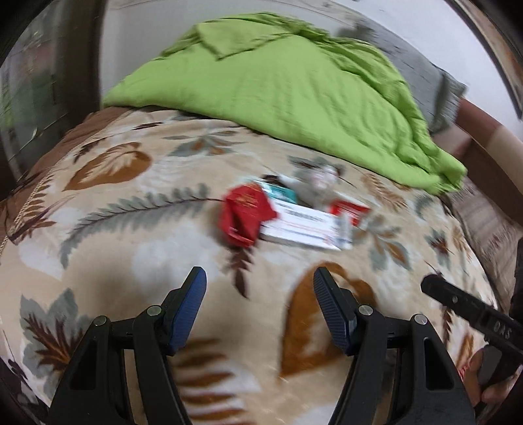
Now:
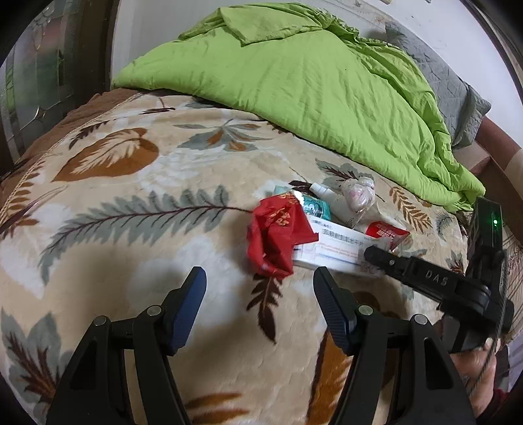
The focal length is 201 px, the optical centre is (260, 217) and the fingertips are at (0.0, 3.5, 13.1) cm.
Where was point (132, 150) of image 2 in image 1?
[129, 161]
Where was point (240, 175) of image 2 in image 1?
[218, 173]
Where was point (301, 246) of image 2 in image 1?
[267, 224]
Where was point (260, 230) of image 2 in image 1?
[232, 212]
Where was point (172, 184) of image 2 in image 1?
[163, 185]
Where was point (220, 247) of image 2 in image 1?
[202, 229]
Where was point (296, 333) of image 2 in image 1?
[266, 292]
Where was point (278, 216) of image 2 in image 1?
[245, 201]
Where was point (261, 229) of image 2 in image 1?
[232, 212]
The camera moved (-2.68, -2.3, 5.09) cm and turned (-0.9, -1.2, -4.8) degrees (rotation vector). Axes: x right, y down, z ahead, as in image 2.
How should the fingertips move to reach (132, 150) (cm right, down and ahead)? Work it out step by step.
In image 1: (129, 161)
Lens distortion: too large to triangulate
Depth ≈ 22.4 cm
Right of the camera ≈ -17.6 cm
Down from the camera ≈ -9.2 cm
Offset = (right, down, depth) - fingertips = (-17.6, -9.2, 22.4) - (0.0, 3.5, 13.1) = (-17.6, -12.7, 9.3) cm
Would closing now pinch that exact spot? no
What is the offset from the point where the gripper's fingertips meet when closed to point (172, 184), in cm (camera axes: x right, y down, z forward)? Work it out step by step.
In image 1: (163, 185)
Lens distortion: too large to triangulate
Depth ≈ 21.6 cm
Right of the camera ≈ -10.3 cm
Down from the camera ≈ -3.9 cm
Offset = (right, down, depth) - fingertips = (-10.3, -3.9, 21.6) - (0.0, 3.5, 13.1) = (-10.3, -7.4, 8.5) cm
Would closing now pinch that exact spot? no
